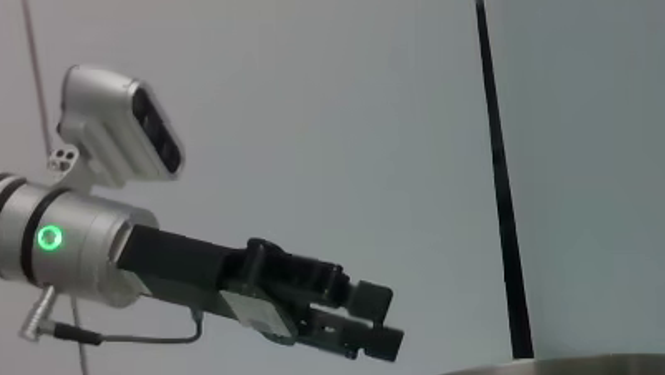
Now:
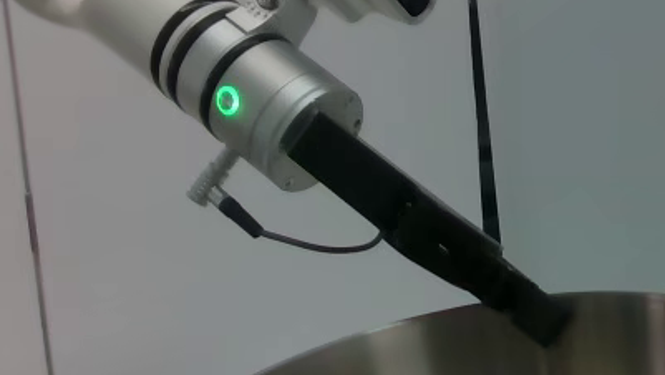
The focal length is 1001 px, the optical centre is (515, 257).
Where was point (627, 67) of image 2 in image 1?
[637, 59]
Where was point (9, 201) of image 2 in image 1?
hidden
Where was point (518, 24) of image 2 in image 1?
[526, 22]
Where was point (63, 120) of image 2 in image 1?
hidden
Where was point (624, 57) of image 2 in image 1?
[633, 50]
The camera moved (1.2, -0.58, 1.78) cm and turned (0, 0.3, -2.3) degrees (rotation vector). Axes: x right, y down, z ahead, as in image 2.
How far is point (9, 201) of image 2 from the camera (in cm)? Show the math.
In image 1: hidden, so can't triangulate
Depth by eye ≈ 77.9 cm
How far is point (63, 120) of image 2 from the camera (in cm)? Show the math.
In image 1: hidden, so can't triangulate
Depth by eye ≈ 79.5 cm
